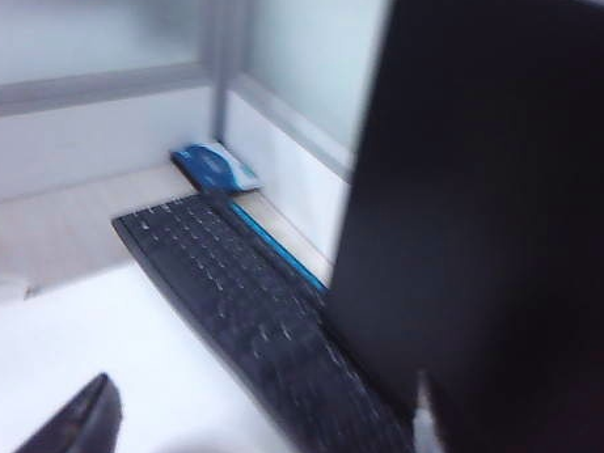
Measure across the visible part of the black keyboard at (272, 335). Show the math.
True span ≈ 11.1 cm
Edge pixels: (231, 370), (312, 303)
Apparent span = sqrt((312 - 231)^2 + (370 - 303)^2) = 105 px
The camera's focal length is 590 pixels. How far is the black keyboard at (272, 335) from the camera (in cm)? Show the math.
Distance from the camera = focal length * true span / apparent span = 590 * 11.1 / 105 = 62.4 cm
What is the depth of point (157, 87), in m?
0.89
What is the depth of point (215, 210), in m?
0.75
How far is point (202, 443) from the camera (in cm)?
50.8
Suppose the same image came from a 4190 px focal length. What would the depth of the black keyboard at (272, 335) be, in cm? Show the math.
Distance from the camera = focal length * true span / apparent span = 4190 * 11.1 / 105 = 442.9 cm
